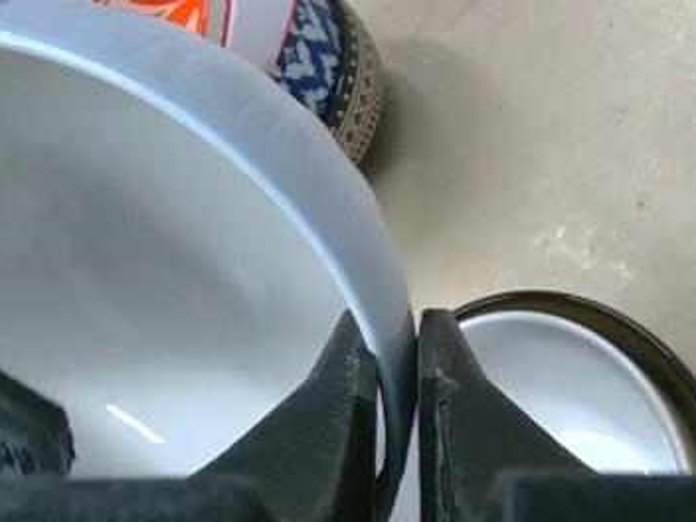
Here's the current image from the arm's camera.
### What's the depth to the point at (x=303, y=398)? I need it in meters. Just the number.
0.102

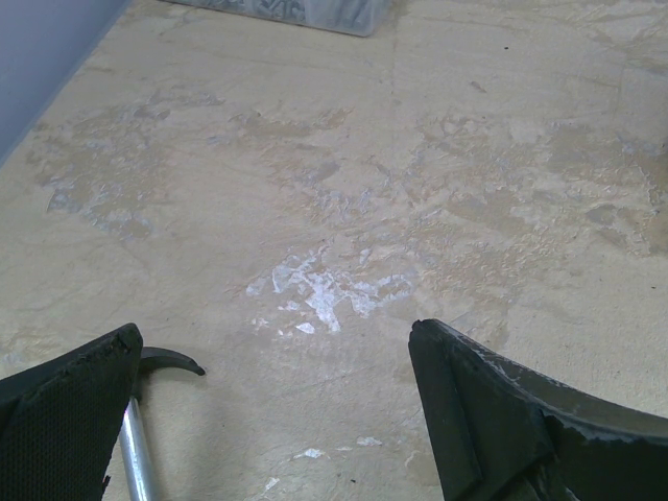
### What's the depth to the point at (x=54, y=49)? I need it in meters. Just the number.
0.337

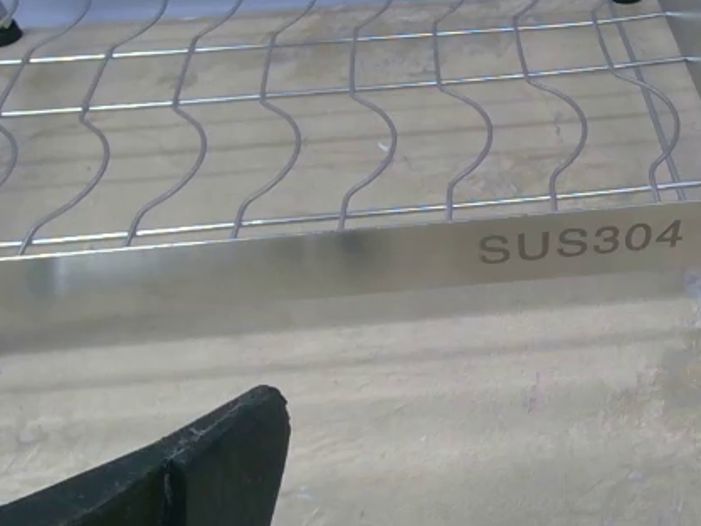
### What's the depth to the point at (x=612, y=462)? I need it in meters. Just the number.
0.236

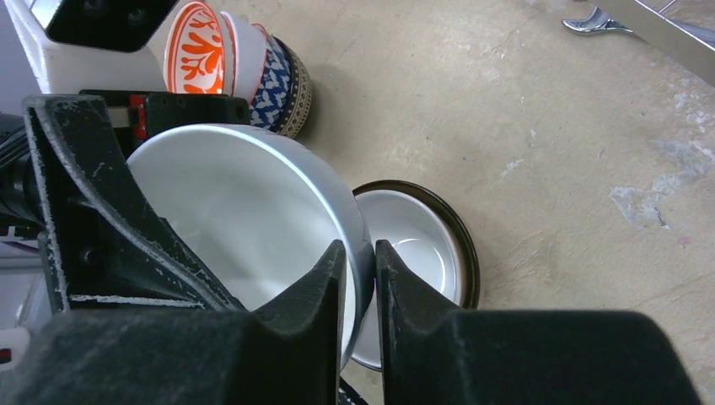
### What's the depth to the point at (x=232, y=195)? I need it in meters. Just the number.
0.173

